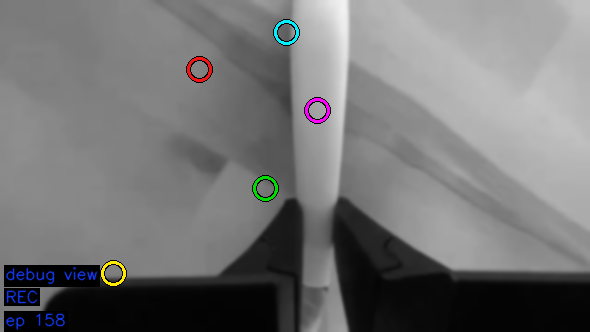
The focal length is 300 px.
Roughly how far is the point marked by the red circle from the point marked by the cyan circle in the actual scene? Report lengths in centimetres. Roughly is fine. 4 centimetres
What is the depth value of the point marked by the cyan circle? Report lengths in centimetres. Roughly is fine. 11 centimetres
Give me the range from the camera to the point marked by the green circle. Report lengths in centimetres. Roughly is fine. 12 centimetres
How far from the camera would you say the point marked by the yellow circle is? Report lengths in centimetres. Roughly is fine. 11 centimetres
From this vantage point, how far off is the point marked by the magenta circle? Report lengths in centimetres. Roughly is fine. 10 centimetres
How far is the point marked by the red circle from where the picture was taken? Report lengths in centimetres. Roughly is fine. 11 centimetres
